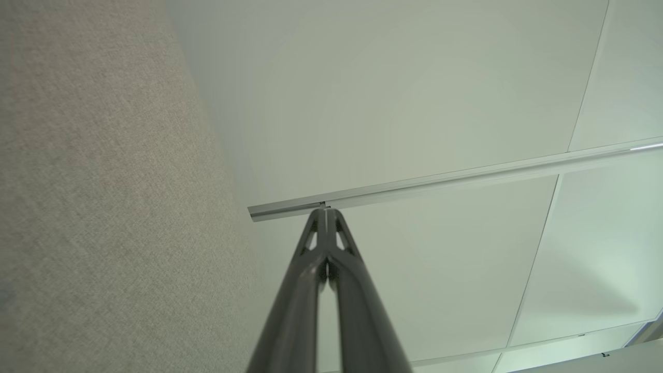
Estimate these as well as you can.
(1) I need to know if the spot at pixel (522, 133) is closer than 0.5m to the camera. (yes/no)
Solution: No
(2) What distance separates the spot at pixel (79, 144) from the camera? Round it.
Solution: About 0.15m from the camera.
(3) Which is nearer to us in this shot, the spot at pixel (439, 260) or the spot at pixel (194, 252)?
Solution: Pretty sure it's the spot at pixel (194, 252).
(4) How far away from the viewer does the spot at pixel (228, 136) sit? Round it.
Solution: The depth is 0.63m.
